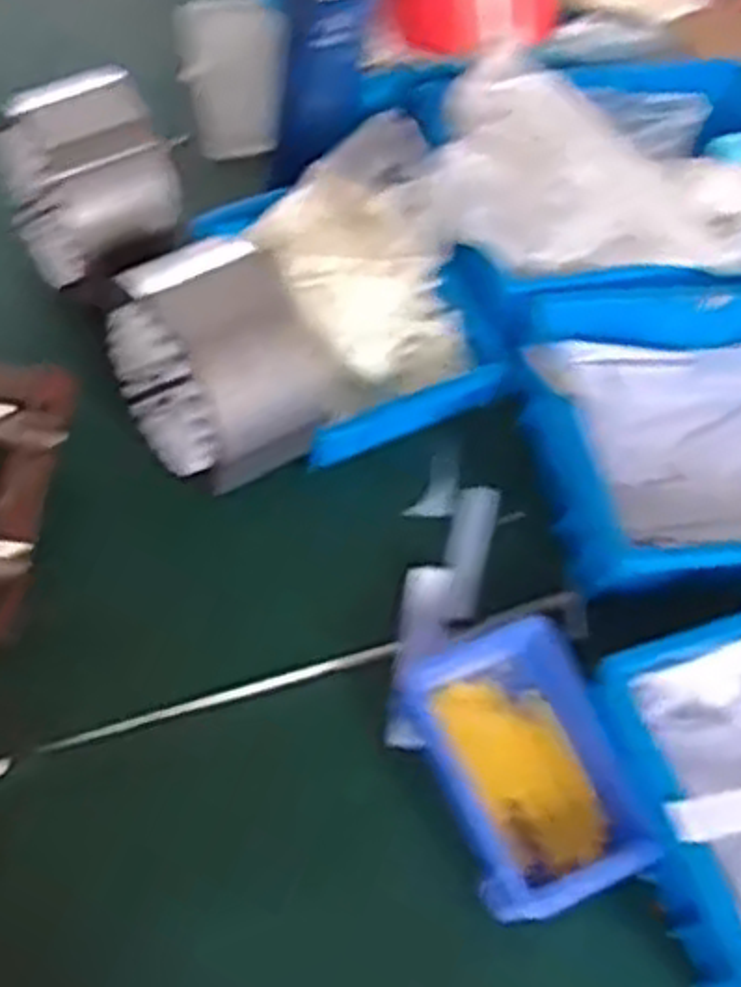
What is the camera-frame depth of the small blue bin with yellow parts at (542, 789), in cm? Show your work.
Opposite edges: (469, 636), (581, 904)
True size across the line of sight ≈ 17.0 cm
Size in pixels = √((581 - 469)² + (904 - 636)²) = 290 px
Focal length ≈ 1170 px
Distance from the camera = focal length · true size / size in pixels = 1170 · 17.0 / 290 = 68.6 cm
